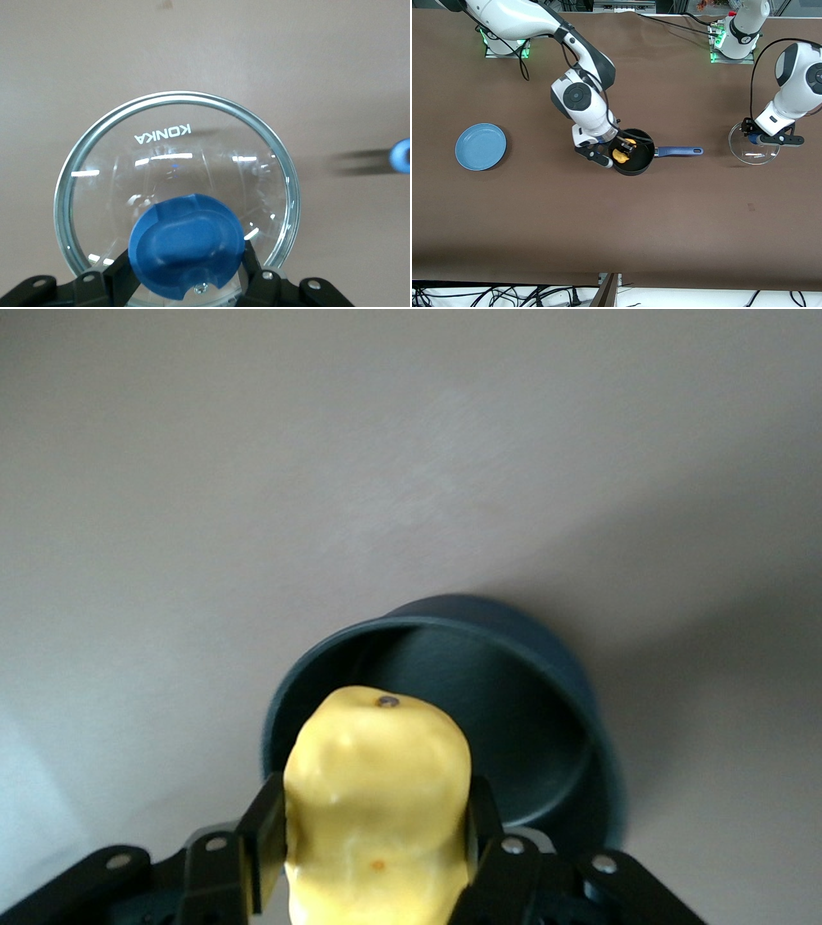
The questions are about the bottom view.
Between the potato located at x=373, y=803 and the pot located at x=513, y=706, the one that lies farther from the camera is the pot.
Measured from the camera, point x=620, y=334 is 0.233 m away.
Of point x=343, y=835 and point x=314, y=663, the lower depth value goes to point x=343, y=835.
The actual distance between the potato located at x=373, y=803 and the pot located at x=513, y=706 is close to 0.169 m.
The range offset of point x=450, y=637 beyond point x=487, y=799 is 0.153 m.
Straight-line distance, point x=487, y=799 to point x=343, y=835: 0.041 m.
